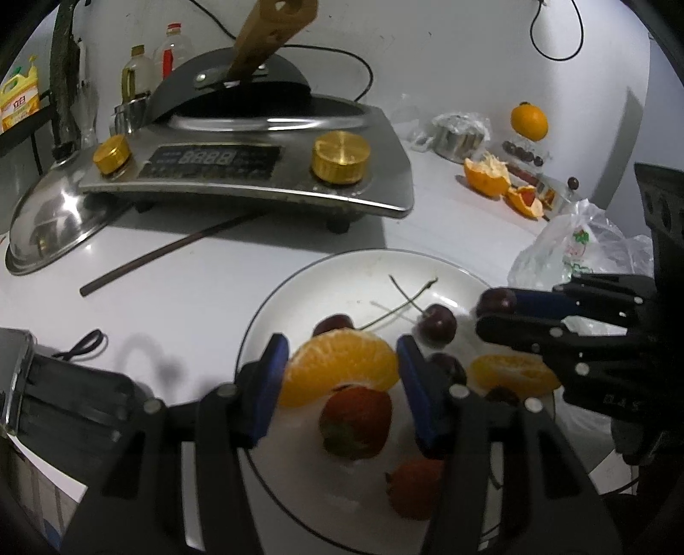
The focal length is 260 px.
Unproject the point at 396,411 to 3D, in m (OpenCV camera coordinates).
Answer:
(0.030, 0.073, 0.125)

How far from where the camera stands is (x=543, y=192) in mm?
389

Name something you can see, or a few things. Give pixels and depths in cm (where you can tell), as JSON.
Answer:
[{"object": "dark case", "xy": [64, 409]}, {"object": "orange segment", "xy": [339, 366], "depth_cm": 10.7}, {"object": "steel cooker", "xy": [256, 170], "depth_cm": 17.3}, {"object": "dark stick", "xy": [166, 251], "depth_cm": 19.3}, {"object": "steel lid", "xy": [46, 231]}, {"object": "white plate", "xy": [299, 294], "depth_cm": 14.9}]

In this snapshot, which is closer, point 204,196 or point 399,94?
point 204,196

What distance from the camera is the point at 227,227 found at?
0.745ft

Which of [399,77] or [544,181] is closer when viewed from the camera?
[544,181]

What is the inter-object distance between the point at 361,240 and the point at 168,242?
0.598 feet

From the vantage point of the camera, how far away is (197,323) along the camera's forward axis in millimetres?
154

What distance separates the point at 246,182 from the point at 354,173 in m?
0.07

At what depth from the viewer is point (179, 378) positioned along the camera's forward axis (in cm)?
12.5

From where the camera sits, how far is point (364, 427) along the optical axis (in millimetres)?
91

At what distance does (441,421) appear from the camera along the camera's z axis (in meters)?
0.07

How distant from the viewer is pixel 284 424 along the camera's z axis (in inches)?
4.15

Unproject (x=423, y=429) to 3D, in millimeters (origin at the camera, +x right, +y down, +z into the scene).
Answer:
(26, 48, 69)

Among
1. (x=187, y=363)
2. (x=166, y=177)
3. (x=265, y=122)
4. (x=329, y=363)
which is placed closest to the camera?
(x=329, y=363)

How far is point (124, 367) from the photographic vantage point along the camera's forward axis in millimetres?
118

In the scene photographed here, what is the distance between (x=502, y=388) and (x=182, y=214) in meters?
0.31
